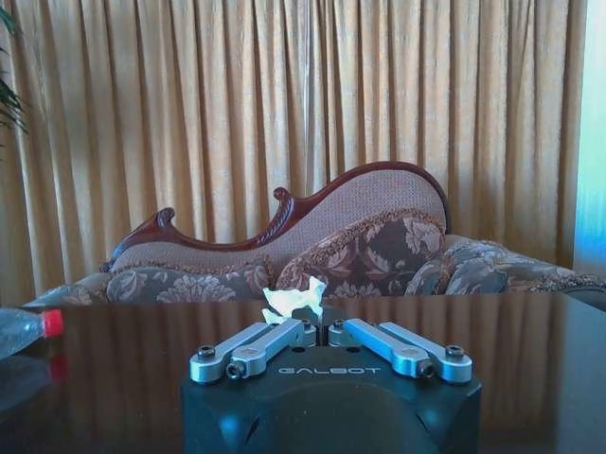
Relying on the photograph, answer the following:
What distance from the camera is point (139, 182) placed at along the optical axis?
2.294 m

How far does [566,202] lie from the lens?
2267 mm

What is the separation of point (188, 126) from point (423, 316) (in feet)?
6.728

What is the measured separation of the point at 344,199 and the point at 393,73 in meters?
1.015

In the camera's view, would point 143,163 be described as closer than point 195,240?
No

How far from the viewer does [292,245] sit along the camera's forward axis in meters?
1.742

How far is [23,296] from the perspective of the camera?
2349 millimetres

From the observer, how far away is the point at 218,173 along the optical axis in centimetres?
226.2

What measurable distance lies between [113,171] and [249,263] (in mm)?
1258

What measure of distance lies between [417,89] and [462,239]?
1.124 m

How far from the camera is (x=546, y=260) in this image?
2.312m

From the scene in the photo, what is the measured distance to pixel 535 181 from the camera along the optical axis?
2.297 meters

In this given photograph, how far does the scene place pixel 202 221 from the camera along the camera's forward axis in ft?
7.541

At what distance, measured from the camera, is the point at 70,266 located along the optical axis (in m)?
2.325

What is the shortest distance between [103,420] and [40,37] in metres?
2.626

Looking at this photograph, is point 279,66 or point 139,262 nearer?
point 139,262

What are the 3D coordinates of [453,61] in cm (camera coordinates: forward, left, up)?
(221.5, -92.6, 101.4)

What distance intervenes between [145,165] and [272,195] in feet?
2.649

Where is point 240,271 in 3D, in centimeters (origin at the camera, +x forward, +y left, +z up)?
(158.5, 25.2, -18.3)

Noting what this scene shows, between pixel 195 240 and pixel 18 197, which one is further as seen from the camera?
pixel 18 197

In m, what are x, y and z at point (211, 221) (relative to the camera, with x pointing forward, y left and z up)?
(2.326, 0.548, 0.047)
